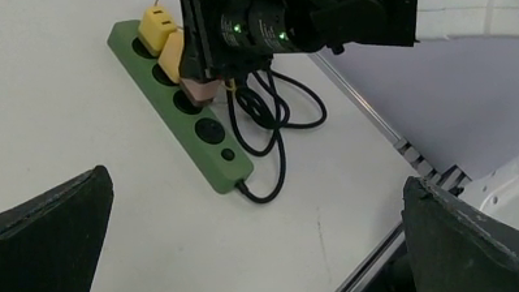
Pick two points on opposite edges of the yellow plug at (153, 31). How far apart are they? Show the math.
True span: about 4.8 cm
Endpoints: (144, 44), (167, 12)
Span in pixels = sqrt((167 - 144)^2 + (44 - 12)^2) = 39 px
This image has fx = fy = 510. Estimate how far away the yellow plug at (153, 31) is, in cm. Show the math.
Distance from the camera = focal length * true span / span in pixels = 510 * 4.8 / 39 = 62.8 cm
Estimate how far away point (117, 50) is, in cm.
62.1
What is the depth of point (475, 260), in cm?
9.5
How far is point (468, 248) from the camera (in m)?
0.099
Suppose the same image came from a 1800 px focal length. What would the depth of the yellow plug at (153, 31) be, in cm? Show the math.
Distance from the camera = focal length * true span / span in pixels = 1800 * 4.8 / 39 = 221.5 cm
